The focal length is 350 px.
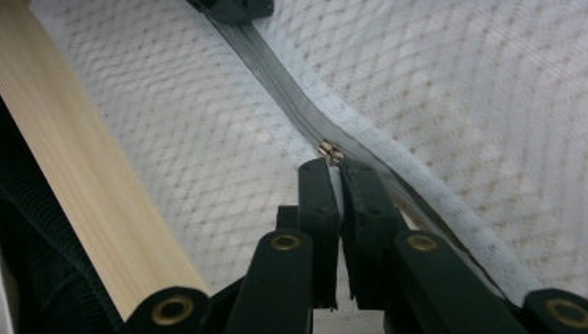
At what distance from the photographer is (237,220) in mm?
134

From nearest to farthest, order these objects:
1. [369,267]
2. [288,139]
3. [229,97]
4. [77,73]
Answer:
[369,267]
[288,139]
[229,97]
[77,73]

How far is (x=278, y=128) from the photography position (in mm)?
121

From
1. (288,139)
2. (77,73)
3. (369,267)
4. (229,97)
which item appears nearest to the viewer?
(369,267)

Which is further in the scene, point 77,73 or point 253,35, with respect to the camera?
point 77,73

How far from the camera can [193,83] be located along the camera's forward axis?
0.484 ft

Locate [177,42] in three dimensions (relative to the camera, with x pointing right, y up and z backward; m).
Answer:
(-0.051, 0.055, -0.153)

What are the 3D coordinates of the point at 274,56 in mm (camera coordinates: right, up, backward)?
(-8, 45, -140)

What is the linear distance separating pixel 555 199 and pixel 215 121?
123mm

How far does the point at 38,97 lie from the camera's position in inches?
6.90

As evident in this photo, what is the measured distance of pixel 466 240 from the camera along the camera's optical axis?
9.6cm

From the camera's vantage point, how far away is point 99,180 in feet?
0.518

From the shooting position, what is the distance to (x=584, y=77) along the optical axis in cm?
10.6

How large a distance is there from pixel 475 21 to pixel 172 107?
122mm

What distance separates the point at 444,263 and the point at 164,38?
0.148 meters

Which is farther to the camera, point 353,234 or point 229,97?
point 229,97

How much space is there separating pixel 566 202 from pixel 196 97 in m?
0.138

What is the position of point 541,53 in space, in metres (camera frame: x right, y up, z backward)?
(0.081, 0.037, -0.110)

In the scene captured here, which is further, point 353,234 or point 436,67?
point 436,67

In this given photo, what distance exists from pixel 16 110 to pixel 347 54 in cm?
16.9

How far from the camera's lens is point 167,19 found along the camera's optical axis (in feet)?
0.513

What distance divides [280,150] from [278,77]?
37 mm

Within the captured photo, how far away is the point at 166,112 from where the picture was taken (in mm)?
150
